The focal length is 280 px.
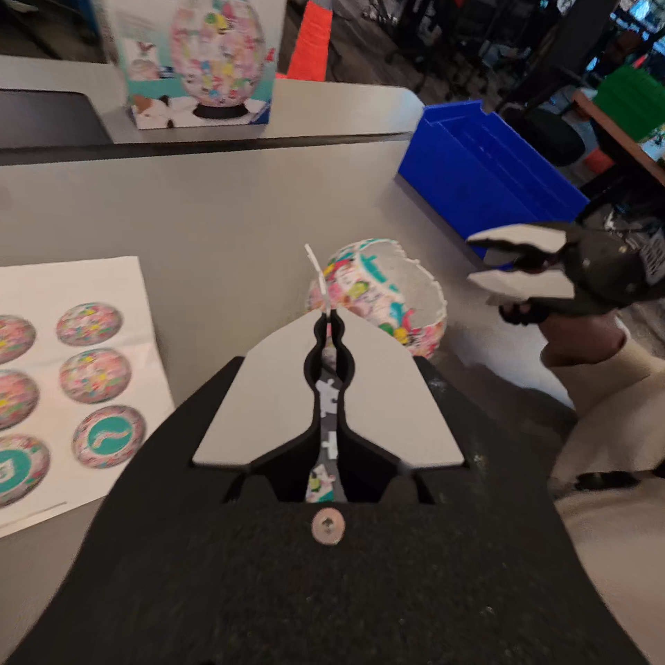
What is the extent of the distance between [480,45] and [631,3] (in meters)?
1.83

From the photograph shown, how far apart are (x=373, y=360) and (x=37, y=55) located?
2.09 metres

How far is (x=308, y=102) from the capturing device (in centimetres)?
51.6

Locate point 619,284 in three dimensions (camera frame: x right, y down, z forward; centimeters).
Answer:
(26.2, -4.4, 25.5)

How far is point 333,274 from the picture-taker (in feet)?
0.72

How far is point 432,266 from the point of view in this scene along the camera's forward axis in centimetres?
43.5

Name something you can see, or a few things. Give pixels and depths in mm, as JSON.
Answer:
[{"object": "reference sheet", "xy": [72, 378], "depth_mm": 219}, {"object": "blue bin", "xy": [486, 173], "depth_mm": 410}, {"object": "half-built puzzle ball", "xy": [378, 298], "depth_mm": 203}, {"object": "grey table", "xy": [233, 223], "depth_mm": 343}]

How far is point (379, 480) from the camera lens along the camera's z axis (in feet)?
0.23

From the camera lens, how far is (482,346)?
15.64 inches

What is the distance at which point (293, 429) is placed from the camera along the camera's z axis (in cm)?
7.0

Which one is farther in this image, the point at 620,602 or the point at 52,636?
the point at 620,602

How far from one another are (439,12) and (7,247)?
319.2 cm

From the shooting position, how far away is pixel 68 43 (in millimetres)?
1310

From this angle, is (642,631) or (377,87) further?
(377,87)

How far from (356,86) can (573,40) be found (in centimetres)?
172.9

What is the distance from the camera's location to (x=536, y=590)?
42 mm

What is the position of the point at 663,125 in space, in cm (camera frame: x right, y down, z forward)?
(132.9, -82.9, 112.0)

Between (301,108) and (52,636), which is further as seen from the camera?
(301,108)
